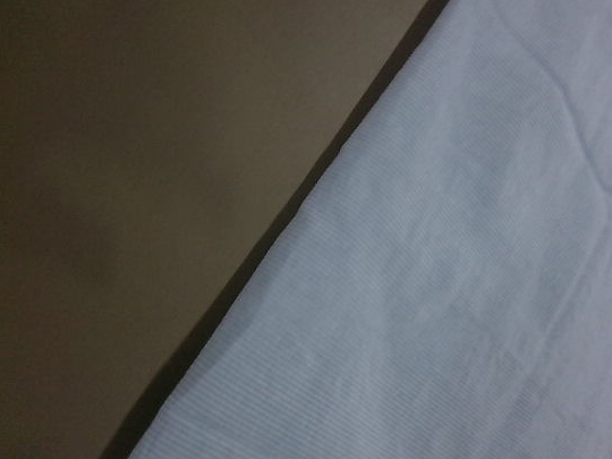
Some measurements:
range the surface at (173, 147) to the surface at (515, 103): 20cm.
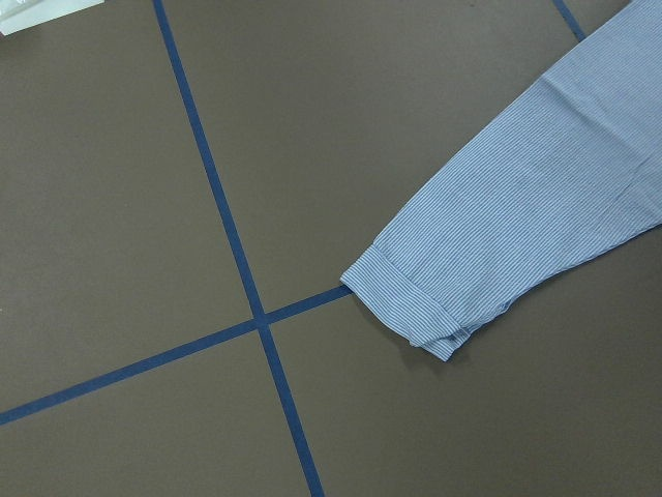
range the surface at (483, 395) to the surface at (576, 392): 8cm.
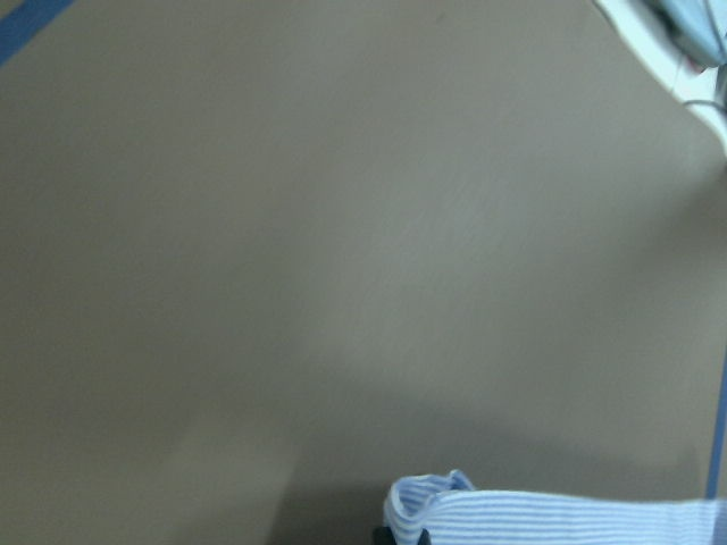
range the surface at (415, 509) to the surface at (695, 59): 39cm.
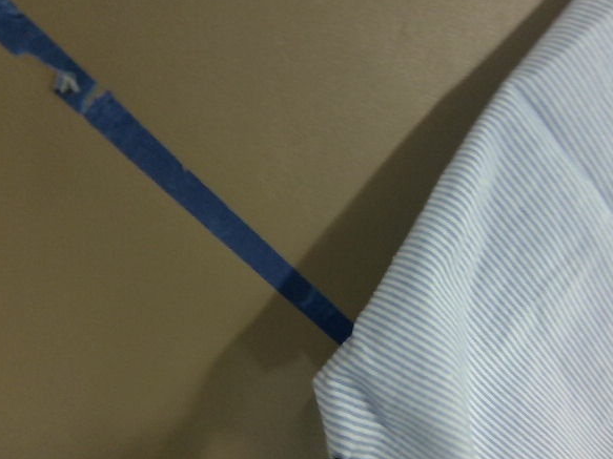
range the surface at (103, 285) to the surface at (419, 407): 11cm.
